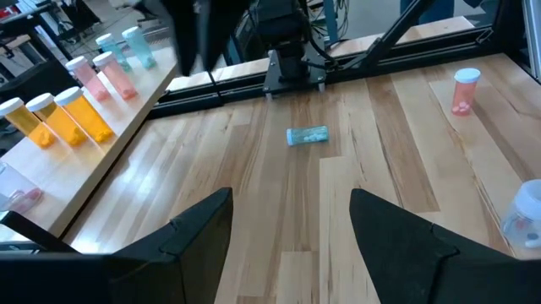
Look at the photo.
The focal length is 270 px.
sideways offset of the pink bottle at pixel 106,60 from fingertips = 23.2 cm to the left
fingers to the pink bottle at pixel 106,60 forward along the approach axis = 28.3 cm
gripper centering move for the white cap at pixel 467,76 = 25.0 cm to the right; 3.0 cm up
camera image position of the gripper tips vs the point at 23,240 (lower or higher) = higher
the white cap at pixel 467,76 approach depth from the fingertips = 28.2 cm
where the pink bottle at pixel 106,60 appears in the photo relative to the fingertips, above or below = above
